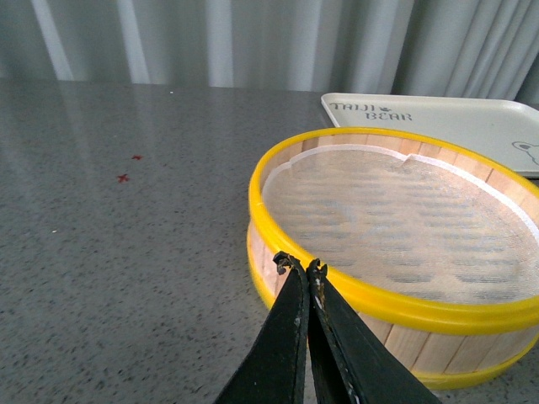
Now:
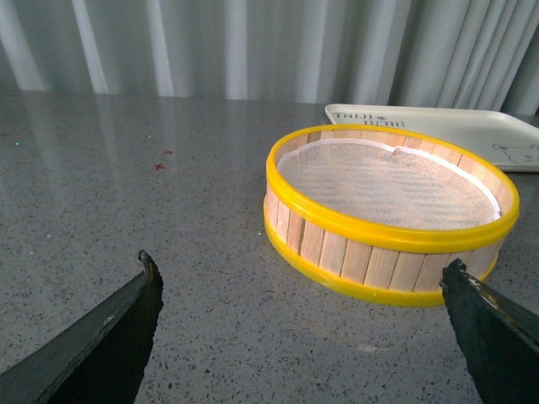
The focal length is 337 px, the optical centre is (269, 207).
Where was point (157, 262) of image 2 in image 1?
[105, 326]
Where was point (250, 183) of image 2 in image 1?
[232, 200]
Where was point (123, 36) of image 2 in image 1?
[87, 13]
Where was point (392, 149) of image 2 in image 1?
[404, 157]
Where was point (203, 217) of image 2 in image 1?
[171, 251]
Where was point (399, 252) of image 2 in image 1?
[430, 334]
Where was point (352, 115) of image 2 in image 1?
[352, 106]
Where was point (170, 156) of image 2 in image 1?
[138, 162]
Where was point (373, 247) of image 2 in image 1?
[394, 324]
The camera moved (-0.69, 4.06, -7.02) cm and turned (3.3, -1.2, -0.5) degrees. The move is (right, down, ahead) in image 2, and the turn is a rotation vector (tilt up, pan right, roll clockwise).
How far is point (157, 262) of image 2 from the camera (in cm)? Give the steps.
Same point in image 1: (105, 326)
Lens distortion: small
Without the rotation = (105, 326) rotated by (-3.3, 1.2, 0.5) degrees = (109, 346)
Disparity in y = 346 − 262 = 84 px
Pixels from centre = 346 − 207 = 139 px
Depth = (focal length × move down − pixels from centre × move ahead) ÷ disparity = (337 × 4.06 − 139 × (-7.02)) ÷ 84 = (1368.22 − (-975.78)) ÷ 84 = 2344 ÷ 84 = 27.9 cm
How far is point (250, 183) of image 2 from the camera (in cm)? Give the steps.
Same point in image 1: (232, 200)
Lens distortion: small
Without the rotation = (232, 200) rotated by (-3.3, 1.2, 0.5) degrees = (239, 219)
Disparity in y = 219 − 183 = 36 px
Pixels from centre = 219 − 207 = 12 px
Depth = (focal length × move down − pixels from centre × move ahead) ÷ disparity = (337 × 4.06 − 12 × (-7.02)) ÷ 36 = (1368.22 − (-84.24)) ÷ 36 = 1452.46 ÷ 36 = 40.3 cm
